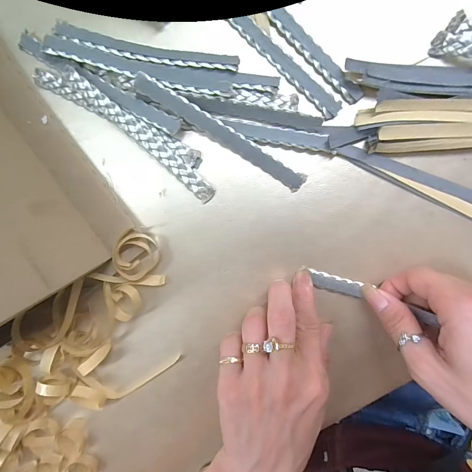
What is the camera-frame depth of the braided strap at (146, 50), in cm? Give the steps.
Opposite edges: (53, 31), (237, 68)
Actual span across the line of sight ≈ 13.6 cm
Apparent span = √((237 − 53)² + (68 − 31)²) = 188 px
Focal length ≈ 310 px
Depth = focal length × actual span / apparent span = 310 × 13.6 / 188 = 22.4 cm
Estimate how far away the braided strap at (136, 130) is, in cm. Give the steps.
Opposite edges: (36, 68), (214, 195)
Actual span across the line of sight ≈ 16.1 cm
Apparent span = √((214 − 36)² + (195 − 68)²) = 219 px
Depth = focal length × actual span / apparent span = 310 × 16.1 / 219 = 22.8 cm
